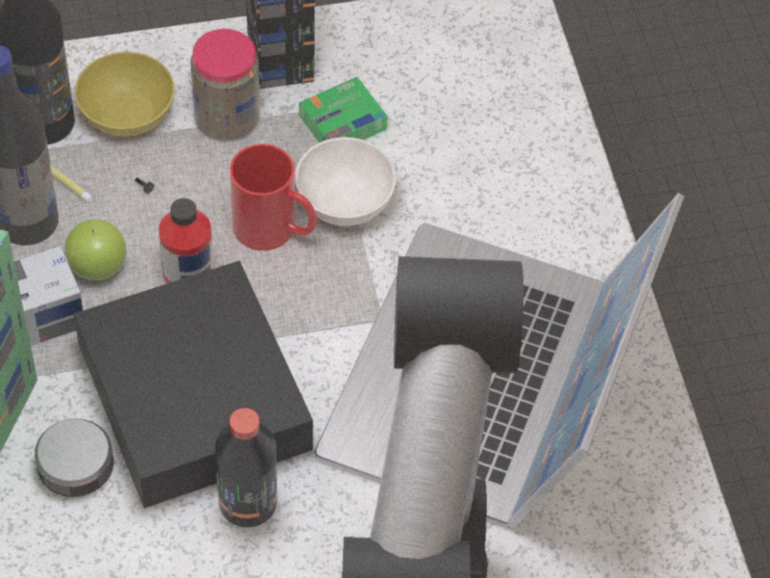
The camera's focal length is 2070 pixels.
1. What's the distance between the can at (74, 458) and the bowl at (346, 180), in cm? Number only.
51
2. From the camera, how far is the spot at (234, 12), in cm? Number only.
350
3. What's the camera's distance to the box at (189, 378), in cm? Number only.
230
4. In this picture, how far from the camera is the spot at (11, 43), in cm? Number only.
241
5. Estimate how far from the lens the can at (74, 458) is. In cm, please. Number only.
228
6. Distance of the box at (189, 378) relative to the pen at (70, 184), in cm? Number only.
35
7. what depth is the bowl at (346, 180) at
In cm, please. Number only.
254
